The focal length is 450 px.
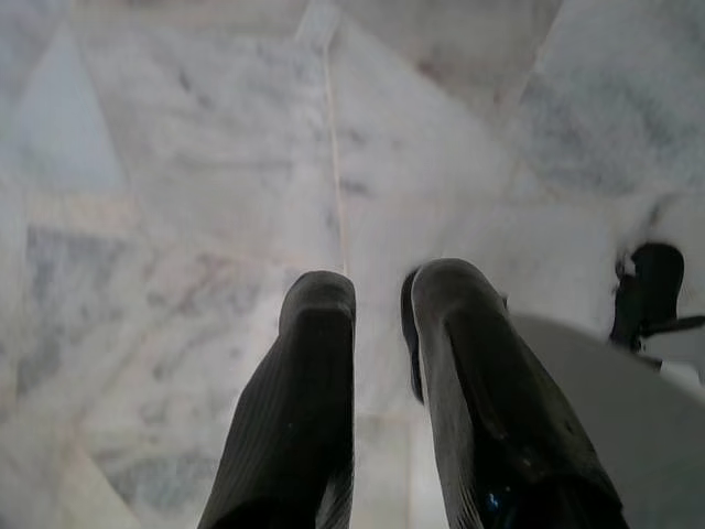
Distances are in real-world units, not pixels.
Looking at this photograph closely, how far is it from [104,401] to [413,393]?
478mm

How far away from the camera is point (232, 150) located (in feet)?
2.088

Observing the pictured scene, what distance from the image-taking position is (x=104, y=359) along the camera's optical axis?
684 mm

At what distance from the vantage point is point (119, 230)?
66.3cm

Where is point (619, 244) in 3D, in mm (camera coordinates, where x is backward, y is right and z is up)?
(-606, 359, 30)

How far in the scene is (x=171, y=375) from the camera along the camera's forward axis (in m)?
0.674

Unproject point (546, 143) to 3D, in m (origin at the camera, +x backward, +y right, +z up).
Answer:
(-0.602, 0.258, 0.165)

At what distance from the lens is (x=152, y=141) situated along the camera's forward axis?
64.6 cm

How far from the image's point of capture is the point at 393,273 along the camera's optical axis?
0.632m

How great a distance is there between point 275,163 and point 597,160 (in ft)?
1.448

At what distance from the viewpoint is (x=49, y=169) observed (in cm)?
66.5

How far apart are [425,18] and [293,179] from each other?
28.2cm

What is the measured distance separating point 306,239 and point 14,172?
460 millimetres

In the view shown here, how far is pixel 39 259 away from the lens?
680 mm

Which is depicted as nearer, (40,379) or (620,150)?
(620,150)

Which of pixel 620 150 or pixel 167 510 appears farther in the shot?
pixel 167 510

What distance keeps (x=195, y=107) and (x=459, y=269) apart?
0.641 m

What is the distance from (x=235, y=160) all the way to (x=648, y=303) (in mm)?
591

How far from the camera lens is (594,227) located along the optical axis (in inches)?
23.89

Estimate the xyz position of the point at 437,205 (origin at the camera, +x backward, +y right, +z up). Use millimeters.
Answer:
(-620, 113, 83)
